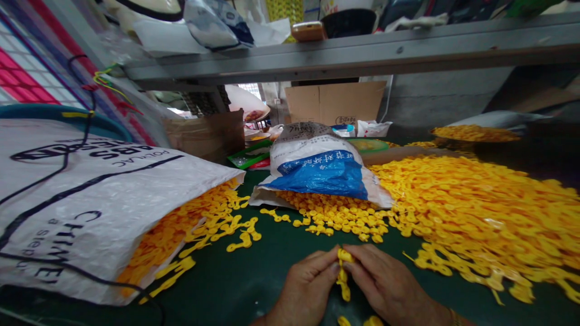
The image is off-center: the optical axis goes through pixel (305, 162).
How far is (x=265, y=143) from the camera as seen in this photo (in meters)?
0.80

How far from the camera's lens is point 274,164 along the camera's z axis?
0.52 meters

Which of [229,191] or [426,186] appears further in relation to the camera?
[229,191]

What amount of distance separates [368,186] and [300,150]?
25.0 centimetres

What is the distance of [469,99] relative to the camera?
169.5cm

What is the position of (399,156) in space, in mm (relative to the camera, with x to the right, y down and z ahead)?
(409, -34, 624)

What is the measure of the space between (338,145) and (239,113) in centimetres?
54.3

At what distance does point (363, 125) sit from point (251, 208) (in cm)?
206.8

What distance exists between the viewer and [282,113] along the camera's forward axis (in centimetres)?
228.8

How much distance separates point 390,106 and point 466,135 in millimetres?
1600

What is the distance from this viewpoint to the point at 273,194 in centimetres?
47.3

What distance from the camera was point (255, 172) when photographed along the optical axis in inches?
26.44

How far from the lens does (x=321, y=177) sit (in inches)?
13.35

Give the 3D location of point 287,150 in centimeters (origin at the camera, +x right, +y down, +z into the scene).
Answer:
(-6.7, -5.9, 52.4)

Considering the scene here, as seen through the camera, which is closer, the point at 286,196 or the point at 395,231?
the point at 395,231

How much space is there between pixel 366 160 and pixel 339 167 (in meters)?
0.33

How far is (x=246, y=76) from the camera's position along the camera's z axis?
1.796 feet

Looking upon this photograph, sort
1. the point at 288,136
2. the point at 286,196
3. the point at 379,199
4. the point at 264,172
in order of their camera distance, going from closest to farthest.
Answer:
the point at 379,199
the point at 286,196
the point at 288,136
the point at 264,172

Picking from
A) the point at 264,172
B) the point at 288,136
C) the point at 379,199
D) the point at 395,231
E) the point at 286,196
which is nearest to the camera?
the point at 395,231

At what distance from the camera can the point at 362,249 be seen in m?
0.22

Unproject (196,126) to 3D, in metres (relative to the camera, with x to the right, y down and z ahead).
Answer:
(-0.352, -0.154, 0.463)

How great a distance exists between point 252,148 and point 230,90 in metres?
2.03

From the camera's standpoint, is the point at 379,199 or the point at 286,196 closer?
the point at 379,199
